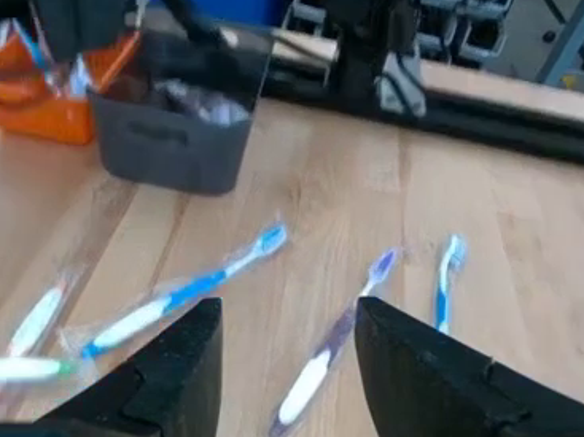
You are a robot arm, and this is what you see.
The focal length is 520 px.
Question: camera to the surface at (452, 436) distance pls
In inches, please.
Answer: 2.7

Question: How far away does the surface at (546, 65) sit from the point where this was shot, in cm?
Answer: 251.9

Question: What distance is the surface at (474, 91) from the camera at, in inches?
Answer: 26.6

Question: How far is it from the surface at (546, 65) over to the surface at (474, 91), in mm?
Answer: 2141

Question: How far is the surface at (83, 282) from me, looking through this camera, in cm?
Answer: 35.9

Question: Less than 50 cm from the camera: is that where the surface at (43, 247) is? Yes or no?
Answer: yes

